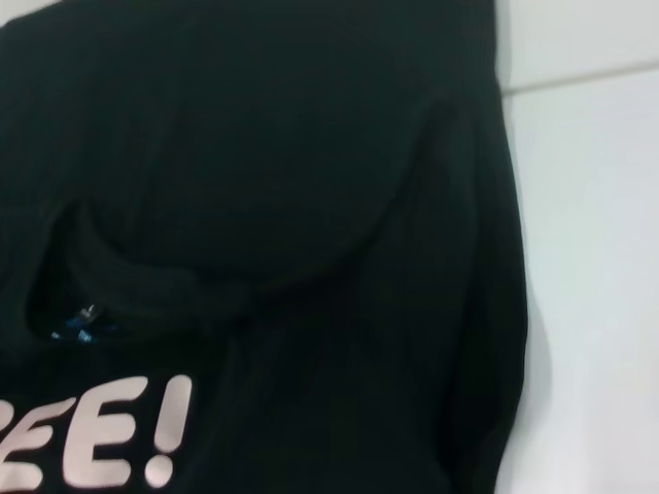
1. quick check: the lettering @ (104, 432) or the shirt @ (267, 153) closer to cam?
The lettering.
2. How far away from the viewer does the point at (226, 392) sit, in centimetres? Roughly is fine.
31 centimetres.
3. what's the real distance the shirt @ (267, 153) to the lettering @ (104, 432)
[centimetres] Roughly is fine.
17 centimetres.
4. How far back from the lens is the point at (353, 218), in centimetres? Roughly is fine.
32 centimetres.
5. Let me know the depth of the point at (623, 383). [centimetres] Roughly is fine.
25 centimetres.
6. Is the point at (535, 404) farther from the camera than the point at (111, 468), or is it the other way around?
The point at (111, 468).
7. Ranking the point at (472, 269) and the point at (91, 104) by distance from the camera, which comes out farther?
The point at (91, 104).
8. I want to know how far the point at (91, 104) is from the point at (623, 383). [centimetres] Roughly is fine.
39 centimetres.
